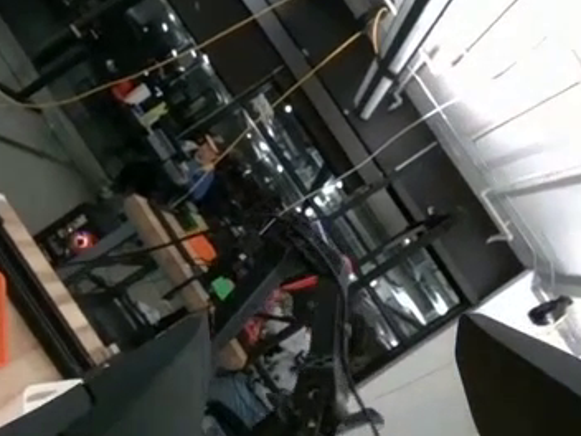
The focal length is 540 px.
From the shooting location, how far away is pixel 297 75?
435.6cm

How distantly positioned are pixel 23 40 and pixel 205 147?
5.751 feet

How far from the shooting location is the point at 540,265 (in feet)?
14.171

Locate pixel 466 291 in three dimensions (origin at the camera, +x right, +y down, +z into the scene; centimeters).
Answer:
(146.7, 61.4, 444.4)

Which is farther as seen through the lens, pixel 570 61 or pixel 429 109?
pixel 429 109

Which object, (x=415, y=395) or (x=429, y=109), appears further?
(x=429, y=109)

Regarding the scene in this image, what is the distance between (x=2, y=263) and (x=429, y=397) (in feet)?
12.938

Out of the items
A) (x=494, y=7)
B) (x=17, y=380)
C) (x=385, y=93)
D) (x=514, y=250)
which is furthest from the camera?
(x=514, y=250)

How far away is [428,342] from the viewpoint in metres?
4.196

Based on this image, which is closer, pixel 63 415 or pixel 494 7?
pixel 63 415

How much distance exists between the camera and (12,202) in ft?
9.840

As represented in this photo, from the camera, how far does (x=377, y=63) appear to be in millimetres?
3458

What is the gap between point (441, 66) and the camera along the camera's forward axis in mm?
4219

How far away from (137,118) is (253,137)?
2.901 ft

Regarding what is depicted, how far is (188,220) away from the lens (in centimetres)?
259.6

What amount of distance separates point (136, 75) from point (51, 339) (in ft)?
11.760

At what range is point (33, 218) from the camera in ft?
10.212

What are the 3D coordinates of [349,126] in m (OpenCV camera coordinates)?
(0.475, -0.739, 4.392)

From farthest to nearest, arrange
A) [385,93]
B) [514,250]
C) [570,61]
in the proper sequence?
[514,250], [385,93], [570,61]

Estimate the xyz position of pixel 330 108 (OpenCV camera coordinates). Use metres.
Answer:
(0.327, -0.883, 4.377)

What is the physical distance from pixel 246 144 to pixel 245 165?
173mm

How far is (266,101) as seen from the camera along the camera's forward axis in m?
4.291

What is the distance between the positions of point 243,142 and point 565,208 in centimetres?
243.8
